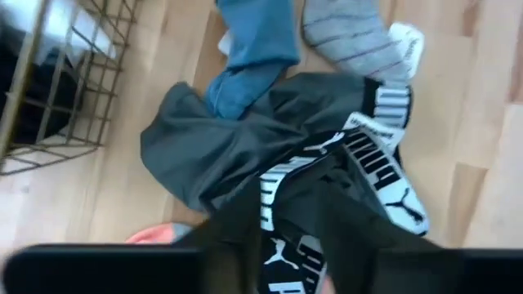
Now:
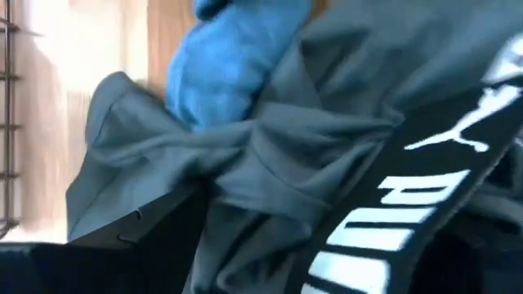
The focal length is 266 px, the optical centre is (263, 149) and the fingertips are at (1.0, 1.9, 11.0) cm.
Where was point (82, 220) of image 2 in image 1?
[148, 151]
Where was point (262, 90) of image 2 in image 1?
[250, 106]
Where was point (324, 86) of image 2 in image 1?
[276, 110]
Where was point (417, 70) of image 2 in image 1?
[317, 113]
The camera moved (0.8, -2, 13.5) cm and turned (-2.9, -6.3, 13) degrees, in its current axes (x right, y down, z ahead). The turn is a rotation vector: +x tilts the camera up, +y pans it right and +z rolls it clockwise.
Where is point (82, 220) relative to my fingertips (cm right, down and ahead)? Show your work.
Match in image 1: (148, 151)
Lens distortion: small
Corrected for the turn = (148, 151) rotated by (2.9, 6.3, -13) degrees = (183, 159)
Disparity in x = 183 - 82 = 101 px
Pixels from centre = 183 - 263 = -80 px
Depth = (focal length × move right - pixels from centre × move ahead) / disparity = (266 × 0.8 - (-80) × 13.5) / 101 = (212.8 - (-1080)) / 101 = 1292.8 / 101 = 12.8 cm
Right of the camera = (x - centre x) × depth / focal length = (82 - 263) × 12.8 / 266 = -8.7 cm
Down from the camera = (y - centre y) × depth / focal length = (220 - 149) × 12.8 / 266 = 3.4 cm
Offset = (right, down, depth) - fingertips = (-8.7, 3.4, 12.8) - (1.0, 1.9, 11.0) = (-9.7, 1.5, 1.8) cm
Between the fingers? no
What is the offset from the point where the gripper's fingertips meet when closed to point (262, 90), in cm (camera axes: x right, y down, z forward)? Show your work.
Match in image 1: (250, 106)
Lens distortion: small
Corrected for the turn = (250, 106) rotated by (2.9, 6.3, -13) degrees = (268, 93)
Disparity in x = 268 - 262 = 6 px, too small to triangulate
Depth by eye ≈ 10.5 cm
Right of the camera = (x - centre x) × depth / focal length = (262 - 263) × 10.5 / 266 = 0.0 cm
Down from the camera = (y - centre y) × depth / focal length = (90 - 149) × 10.5 / 266 = -2.3 cm
Offset = (right, down, depth) - fingertips = (0.0, -2.3, 10.5) - (1.0, 1.9, 11.0) = (-1.0, -4.2, -0.5) cm
Between the fingers? no
